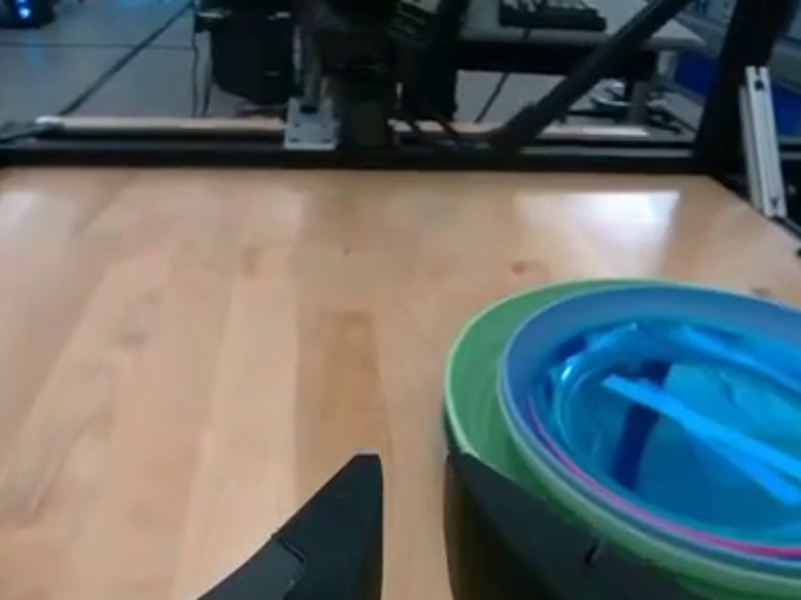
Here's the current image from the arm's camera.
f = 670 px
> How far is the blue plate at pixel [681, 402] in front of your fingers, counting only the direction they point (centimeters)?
20.7 cm.
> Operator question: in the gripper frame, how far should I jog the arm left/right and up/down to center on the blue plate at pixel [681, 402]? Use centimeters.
Right by 15.0 cm, down by 6.6 cm.
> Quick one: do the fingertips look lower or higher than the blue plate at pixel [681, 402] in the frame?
Lower.
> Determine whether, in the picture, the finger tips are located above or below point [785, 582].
Above.
